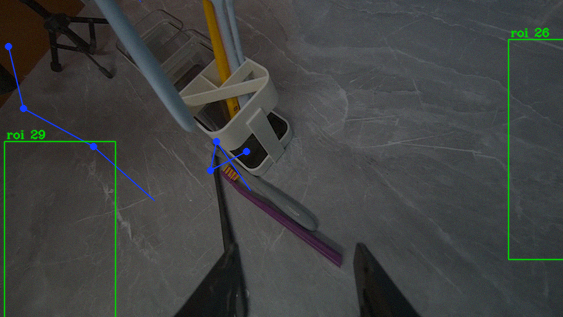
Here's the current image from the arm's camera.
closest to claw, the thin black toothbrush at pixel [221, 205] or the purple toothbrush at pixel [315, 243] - The purple toothbrush
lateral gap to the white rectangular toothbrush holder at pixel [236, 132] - Left by 0.06 m
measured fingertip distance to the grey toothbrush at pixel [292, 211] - 0.16 m
